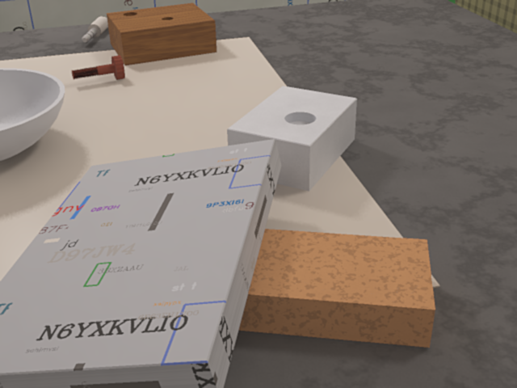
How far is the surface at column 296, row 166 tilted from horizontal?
90°
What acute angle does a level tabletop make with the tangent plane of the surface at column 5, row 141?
63°
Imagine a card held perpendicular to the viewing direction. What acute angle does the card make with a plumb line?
31°
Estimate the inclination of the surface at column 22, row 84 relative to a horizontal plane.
62°
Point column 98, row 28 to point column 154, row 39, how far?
103 millimetres
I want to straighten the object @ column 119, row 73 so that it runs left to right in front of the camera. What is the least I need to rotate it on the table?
24°
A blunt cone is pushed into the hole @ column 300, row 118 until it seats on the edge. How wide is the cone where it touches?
19 millimetres
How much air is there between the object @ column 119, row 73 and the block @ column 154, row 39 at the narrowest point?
21 millimetres
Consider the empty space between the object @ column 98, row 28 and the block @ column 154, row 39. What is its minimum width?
18 millimetres
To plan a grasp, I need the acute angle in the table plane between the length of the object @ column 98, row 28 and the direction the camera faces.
6°
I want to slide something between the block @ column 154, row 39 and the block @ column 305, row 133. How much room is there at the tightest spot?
168 millimetres
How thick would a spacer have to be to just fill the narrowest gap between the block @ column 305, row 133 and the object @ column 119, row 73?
153 millimetres
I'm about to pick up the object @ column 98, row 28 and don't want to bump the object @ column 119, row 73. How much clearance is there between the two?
90 millimetres
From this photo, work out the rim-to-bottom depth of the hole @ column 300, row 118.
6 millimetres
